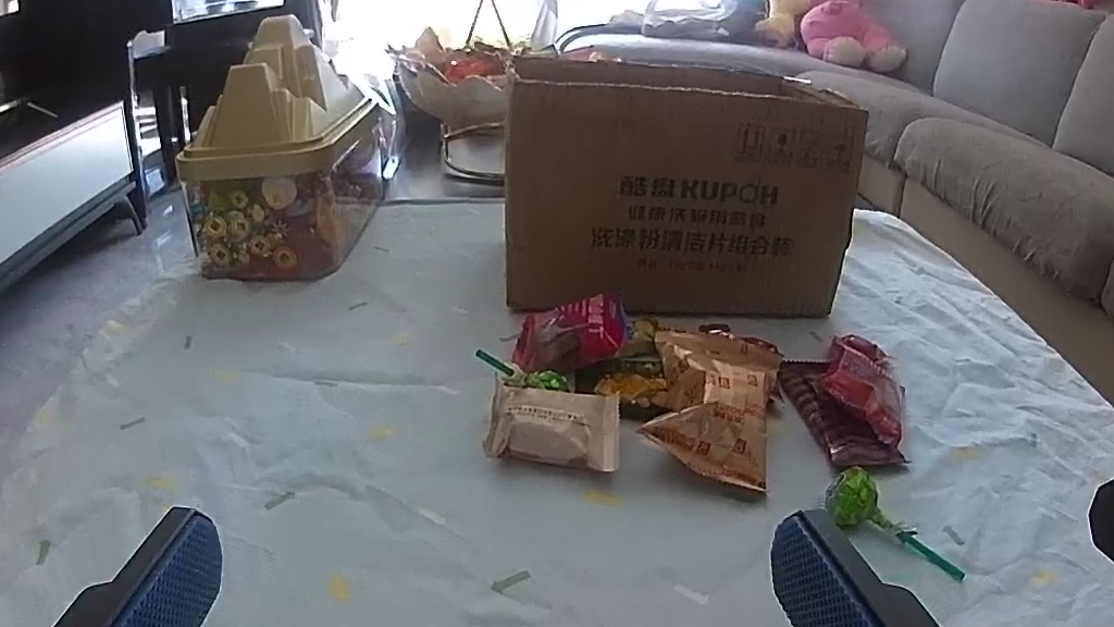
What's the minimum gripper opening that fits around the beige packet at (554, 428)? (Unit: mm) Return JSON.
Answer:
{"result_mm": 35}
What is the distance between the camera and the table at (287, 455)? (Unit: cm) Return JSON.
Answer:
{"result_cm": 31.0}
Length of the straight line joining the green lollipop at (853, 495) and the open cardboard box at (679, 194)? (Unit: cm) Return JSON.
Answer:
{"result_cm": 21.1}
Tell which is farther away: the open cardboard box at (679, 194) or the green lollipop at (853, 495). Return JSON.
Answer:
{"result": "open cardboard box"}
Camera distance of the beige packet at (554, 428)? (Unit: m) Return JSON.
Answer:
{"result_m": 0.297}
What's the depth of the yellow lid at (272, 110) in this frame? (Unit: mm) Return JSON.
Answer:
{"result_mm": 440}
